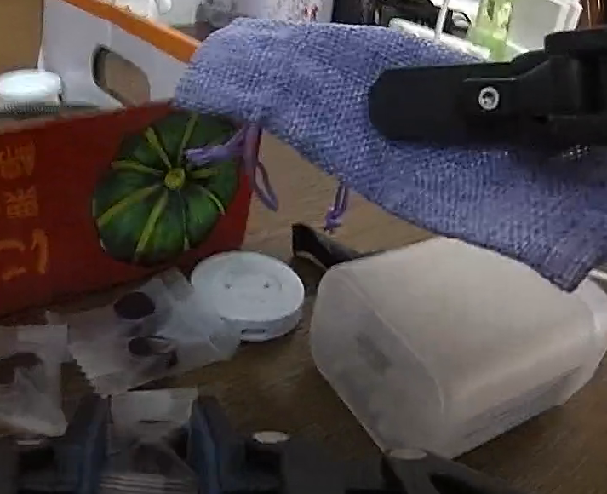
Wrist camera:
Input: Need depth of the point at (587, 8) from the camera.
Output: 75 cm
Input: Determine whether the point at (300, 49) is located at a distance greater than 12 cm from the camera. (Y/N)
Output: Y
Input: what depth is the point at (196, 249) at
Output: 24 cm
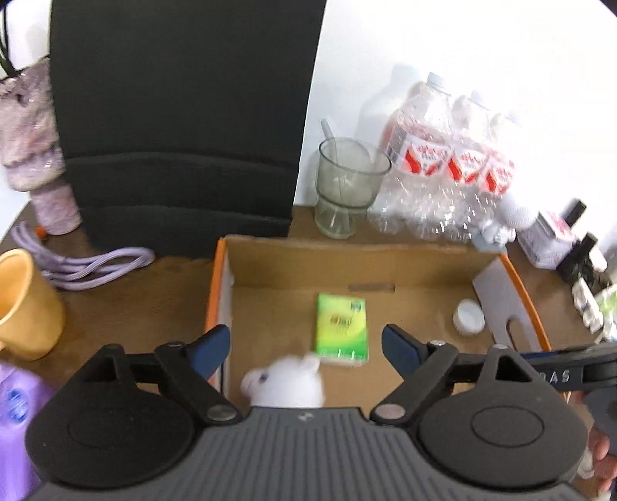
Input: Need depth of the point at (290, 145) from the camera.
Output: 23 cm
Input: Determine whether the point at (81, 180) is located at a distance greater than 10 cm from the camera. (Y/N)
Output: Y
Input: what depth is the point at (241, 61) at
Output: 17 cm
